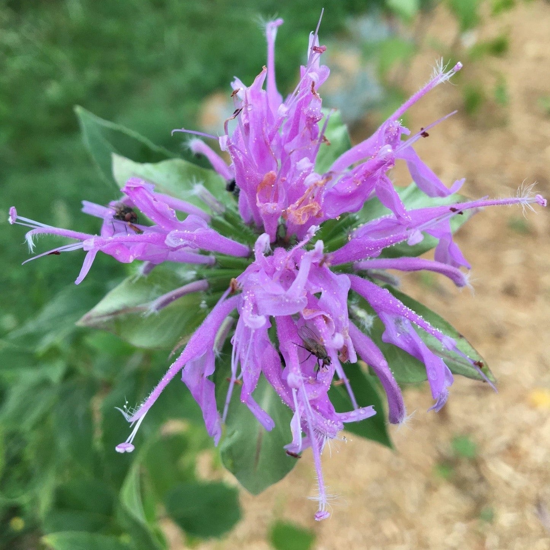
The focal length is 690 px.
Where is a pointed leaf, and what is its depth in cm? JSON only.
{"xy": [136, 308], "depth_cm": 10.2}
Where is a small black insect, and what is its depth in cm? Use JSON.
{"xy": [313, 346], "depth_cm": 8.8}
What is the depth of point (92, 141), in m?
0.12
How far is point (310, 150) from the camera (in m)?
0.10
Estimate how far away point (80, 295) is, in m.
0.12
